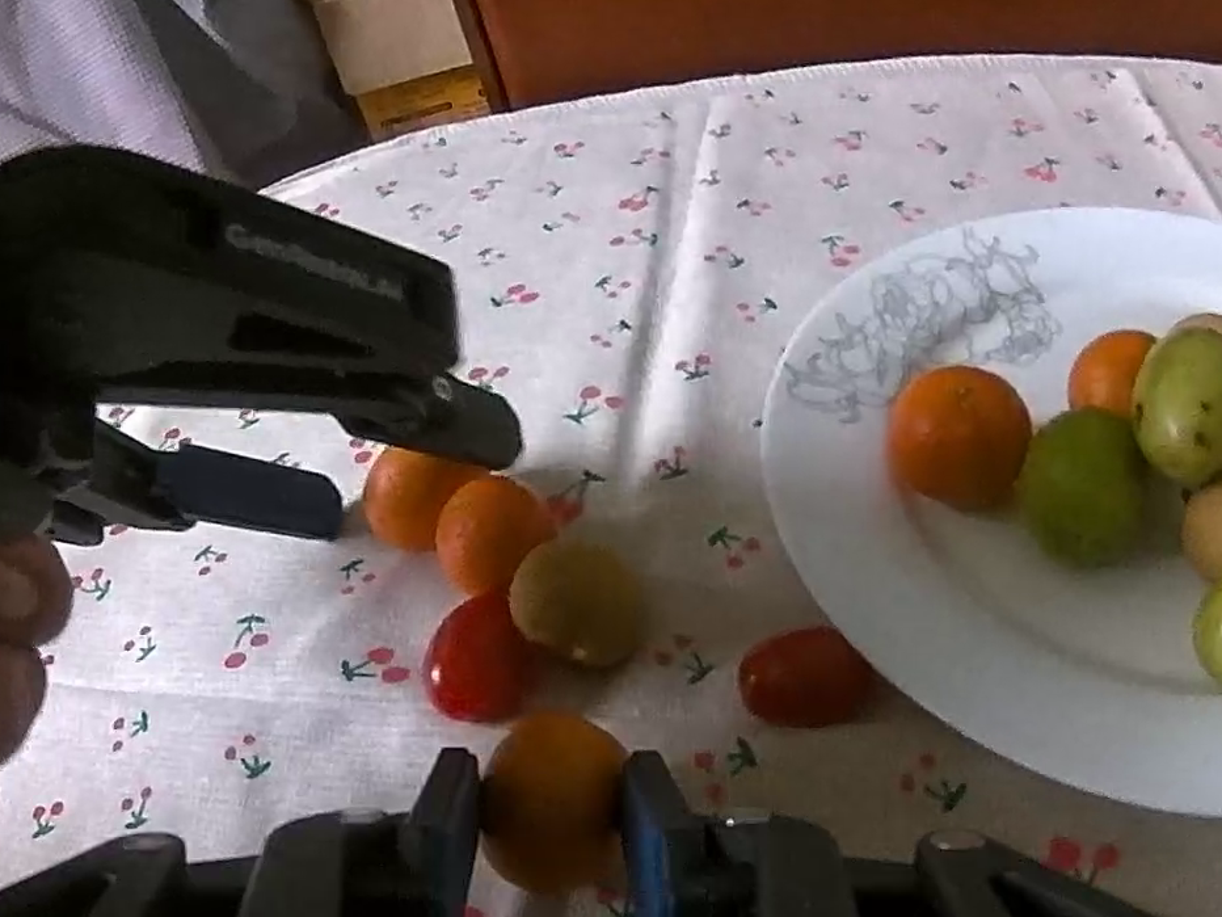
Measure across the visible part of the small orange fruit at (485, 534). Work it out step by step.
Actual span: about 2.7 cm
Edges: (447, 577), (528, 488)
Span in the image = sqrt((528 - 447)^2 + (577 - 488)^2) = 120 px
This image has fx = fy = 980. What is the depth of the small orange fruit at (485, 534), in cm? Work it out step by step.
Depth = focal length * actual span / span in the image = 980 * 2.7 / 120 = 22.1 cm
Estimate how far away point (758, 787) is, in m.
0.18
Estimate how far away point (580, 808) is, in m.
0.13
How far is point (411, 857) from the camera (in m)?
0.10
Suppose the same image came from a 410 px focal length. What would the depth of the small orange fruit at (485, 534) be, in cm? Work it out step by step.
Depth = focal length * actual span / span in the image = 410 * 2.7 / 120 = 9.2 cm
